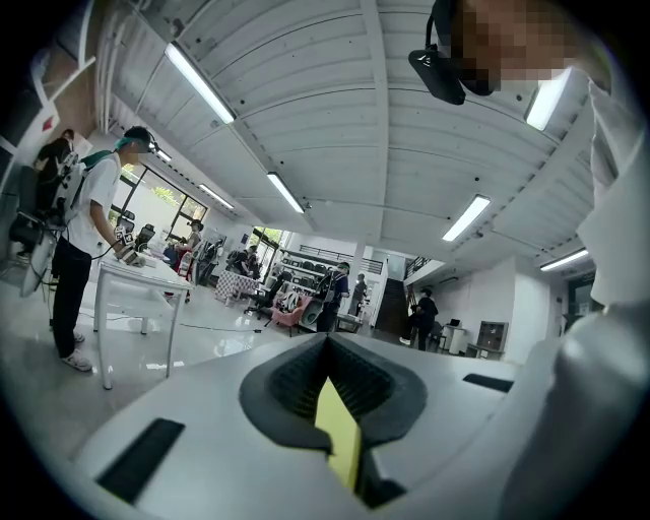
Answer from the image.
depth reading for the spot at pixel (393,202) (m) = 2.46
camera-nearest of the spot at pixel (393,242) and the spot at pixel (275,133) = spot at pixel (275,133)
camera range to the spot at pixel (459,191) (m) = 1.63
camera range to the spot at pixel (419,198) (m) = 2.12
